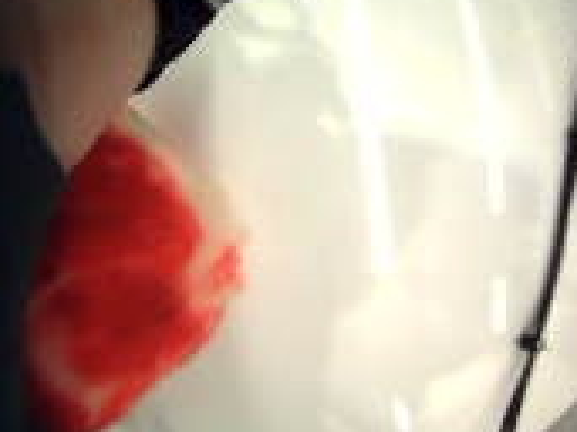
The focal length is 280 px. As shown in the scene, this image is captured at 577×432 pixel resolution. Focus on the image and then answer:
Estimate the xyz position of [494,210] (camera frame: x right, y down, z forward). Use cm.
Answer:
(9.9, -0.3, 10.9)

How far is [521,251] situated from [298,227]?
0.123 meters

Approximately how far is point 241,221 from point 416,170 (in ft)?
0.244

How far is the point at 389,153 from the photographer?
0.344 feet

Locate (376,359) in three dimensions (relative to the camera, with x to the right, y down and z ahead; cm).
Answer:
(4.0, 7.0, 11.8)

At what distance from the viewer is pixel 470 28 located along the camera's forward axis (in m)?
0.096

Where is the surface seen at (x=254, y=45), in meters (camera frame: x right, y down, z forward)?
(-0.017, -0.067, 0.098)

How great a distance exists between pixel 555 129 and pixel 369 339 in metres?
0.161

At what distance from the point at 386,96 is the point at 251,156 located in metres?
0.059

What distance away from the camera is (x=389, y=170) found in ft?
0.347

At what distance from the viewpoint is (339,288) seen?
0.112 m

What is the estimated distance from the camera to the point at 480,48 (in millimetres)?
97

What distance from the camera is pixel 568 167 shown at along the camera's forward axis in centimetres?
10.5

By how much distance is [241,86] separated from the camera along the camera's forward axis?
10.0cm

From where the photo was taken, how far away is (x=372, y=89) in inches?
3.97

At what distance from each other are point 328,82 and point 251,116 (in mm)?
33

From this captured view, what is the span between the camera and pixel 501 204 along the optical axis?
109mm

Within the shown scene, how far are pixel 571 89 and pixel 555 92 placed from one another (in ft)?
0.077
